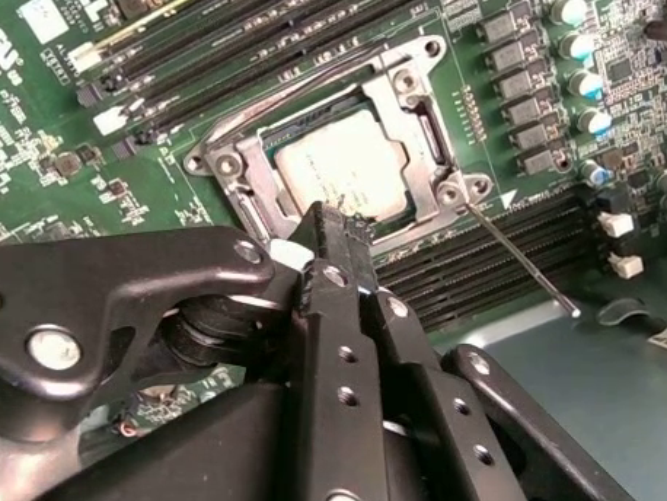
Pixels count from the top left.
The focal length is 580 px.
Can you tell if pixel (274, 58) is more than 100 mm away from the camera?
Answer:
yes
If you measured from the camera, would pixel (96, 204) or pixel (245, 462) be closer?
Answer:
pixel (245, 462)
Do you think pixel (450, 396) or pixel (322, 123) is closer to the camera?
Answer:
pixel (450, 396)
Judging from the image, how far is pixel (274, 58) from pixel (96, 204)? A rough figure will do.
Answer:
89 mm
